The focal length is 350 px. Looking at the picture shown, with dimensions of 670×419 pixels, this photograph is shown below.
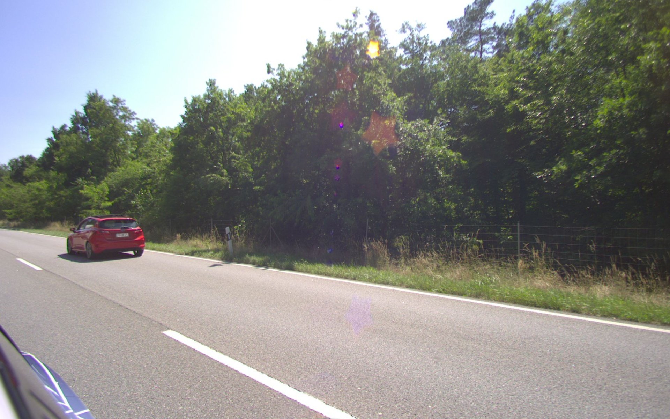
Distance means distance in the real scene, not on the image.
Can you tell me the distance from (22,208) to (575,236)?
7038 centimetres

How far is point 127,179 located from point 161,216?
82.0 feet

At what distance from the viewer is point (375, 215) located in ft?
51.7

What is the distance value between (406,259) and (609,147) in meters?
6.58

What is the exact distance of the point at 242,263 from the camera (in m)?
10.6

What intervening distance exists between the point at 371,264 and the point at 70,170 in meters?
61.0

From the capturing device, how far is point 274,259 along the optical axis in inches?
422

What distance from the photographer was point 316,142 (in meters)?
14.7

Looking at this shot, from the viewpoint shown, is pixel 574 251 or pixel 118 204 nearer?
pixel 574 251

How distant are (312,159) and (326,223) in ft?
9.91

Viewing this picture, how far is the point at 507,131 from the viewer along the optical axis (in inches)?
568

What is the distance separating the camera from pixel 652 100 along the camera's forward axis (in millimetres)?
8231

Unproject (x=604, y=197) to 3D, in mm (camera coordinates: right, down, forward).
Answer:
(9072, -362, 11508)

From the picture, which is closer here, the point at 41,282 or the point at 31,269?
the point at 41,282

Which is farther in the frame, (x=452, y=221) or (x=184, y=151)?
(x=184, y=151)

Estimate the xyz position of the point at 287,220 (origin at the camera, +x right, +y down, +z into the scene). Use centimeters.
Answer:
(-163, 44, 1332)

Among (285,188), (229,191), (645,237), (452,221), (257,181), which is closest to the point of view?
(645,237)

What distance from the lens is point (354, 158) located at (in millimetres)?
13123

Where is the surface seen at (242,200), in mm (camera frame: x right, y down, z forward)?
(-5565, -474, 22240)

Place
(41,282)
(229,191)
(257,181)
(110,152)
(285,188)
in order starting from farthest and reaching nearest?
(110,152) → (229,191) → (257,181) → (285,188) → (41,282)

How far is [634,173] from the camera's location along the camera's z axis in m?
8.94

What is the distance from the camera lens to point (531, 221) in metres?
14.5

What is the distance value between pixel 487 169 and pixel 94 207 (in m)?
43.4
